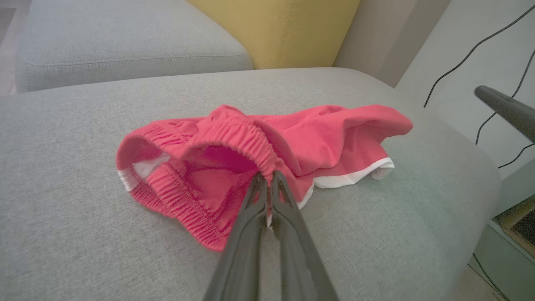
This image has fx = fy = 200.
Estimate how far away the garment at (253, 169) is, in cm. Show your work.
Physical size ≈ 27.4 cm
Edges: (134, 198), (382, 140)
Apparent size = √((382 − 134)² + (198 − 140)²) = 255 px
Depth = focal length × physical size / apparent size = 200 × 27.4 / 255 = 21.5 cm
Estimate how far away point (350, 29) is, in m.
0.716
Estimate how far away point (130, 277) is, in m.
0.141
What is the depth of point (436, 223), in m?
0.263
